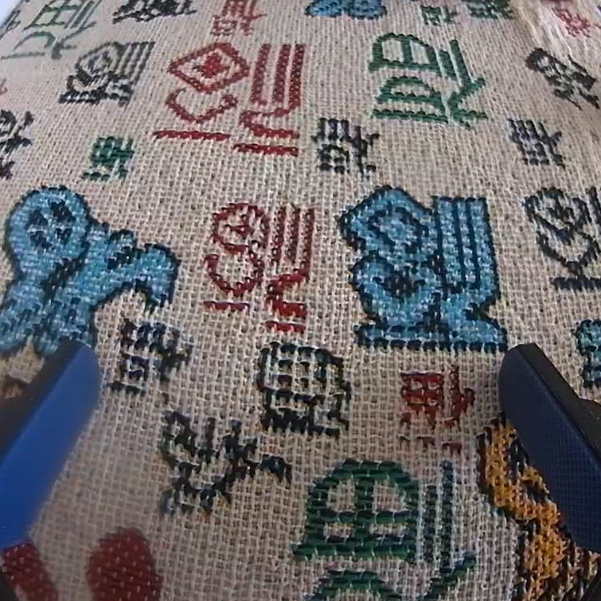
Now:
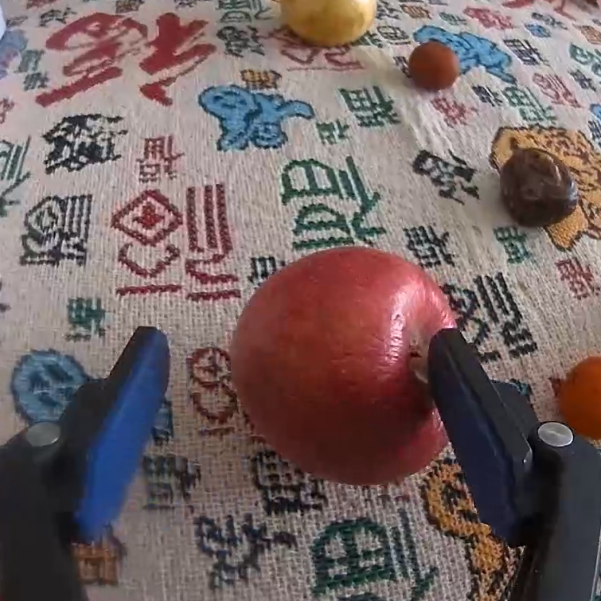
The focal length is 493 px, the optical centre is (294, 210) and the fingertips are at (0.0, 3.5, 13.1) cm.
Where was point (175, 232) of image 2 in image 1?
[237, 83]
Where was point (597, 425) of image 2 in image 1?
out of view
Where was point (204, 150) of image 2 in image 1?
[289, 13]
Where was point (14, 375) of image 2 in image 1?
[14, 210]
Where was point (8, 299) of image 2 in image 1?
[34, 134]
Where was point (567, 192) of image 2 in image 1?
out of view
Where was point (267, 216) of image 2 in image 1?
[348, 79]
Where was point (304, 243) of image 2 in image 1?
[387, 112]
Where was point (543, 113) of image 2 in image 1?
out of view
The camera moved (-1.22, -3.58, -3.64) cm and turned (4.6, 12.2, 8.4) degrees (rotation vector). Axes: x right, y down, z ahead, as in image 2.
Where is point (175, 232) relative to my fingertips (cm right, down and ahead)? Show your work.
Match in image 1: (237, 83)
Lens distortion: small
Without the rotation = (237, 83) rotated by (-4.6, -12.2, -8.4) degrees = (112, 137)
Shift in y = 137 - 232 = -95 px
Pixels from centre = 137 - 210 = -73 px
Depth = (focal length * move down - pixels from centre * move ahead) / shift = (493 * (-3.58) - (-73) * (-3.64)) / (-95) = (-1764.94 - 265.72) / (-95) = -2030.66 / (-95) = 21.4 cm
Right of the camera = (x - centre x) * depth / focal length = (175 - 294) * 21.4 / 493 = -5.2 cm
Down from the camera = (y - centre y) * depth / focal length = (232 - 210) * 21.4 / 493 = 1.0 cm
From the fingertips = (right, down, depth) - fingertips = (-5.2, 1.0, 21.4) - (0.0, 3.5, 13.1) = (-5.2, -2.5, 8.3) cm
Would the fingertips close on that exact spot? no
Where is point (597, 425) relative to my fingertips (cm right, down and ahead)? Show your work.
Match in image 1: out of view, so can't triangulate
Estimated depth ≈ 13.9 cm
Right of the camera ≈ 10.8 cm
Down from the camera ≈ 7.7 cm
From the fingertips = (right, down, depth) - fingertips = (10.8, 7.7, 13.9) - (0.0, 3.5, 13.1) = (10.8, 4.2, 0.8) cm
Would the fingertips close on that exact spot? no
